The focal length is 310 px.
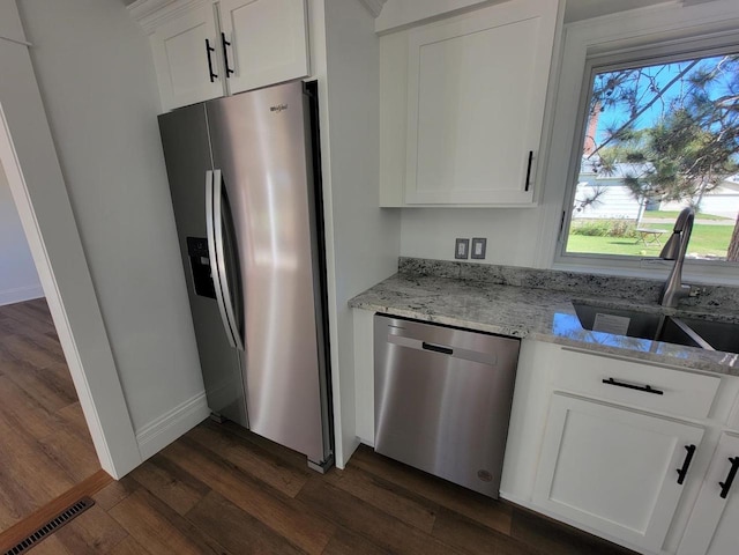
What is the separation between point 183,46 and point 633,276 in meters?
2.36

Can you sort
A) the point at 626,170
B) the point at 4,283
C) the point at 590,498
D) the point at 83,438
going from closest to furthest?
the point at 590,498 < the point at 626,170 < the point at 83,438 < the point at 4,283

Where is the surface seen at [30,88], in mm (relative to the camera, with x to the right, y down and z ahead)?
(-1275, -710, 1165)

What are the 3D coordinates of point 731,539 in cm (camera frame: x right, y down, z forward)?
(118, 85, 101)

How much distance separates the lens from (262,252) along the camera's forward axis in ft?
4.48

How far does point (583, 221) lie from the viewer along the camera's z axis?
160 centimetres

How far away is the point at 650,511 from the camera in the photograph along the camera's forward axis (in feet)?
3.62

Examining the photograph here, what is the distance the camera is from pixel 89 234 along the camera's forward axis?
4.56 feet

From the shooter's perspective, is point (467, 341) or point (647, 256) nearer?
point (467, 341)

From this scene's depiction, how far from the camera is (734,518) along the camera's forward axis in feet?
3.24

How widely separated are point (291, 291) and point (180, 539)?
113 centimetres

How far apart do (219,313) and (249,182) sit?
2.39ft

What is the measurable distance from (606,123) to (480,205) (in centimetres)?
74

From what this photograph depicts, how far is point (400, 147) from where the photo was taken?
154 cm

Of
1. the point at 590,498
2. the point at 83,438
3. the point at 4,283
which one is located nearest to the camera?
the point at 590,498

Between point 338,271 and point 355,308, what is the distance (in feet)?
0.74

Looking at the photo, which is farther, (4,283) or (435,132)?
(4,283)

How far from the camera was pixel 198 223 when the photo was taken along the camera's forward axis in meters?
1.56

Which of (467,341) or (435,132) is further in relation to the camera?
(435,132)

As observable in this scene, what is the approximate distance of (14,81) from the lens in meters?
1.12

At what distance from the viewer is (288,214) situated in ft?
4.12

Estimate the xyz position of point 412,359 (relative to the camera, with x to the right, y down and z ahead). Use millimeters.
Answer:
(191, 360, 1368)

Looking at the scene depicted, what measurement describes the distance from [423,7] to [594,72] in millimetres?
873
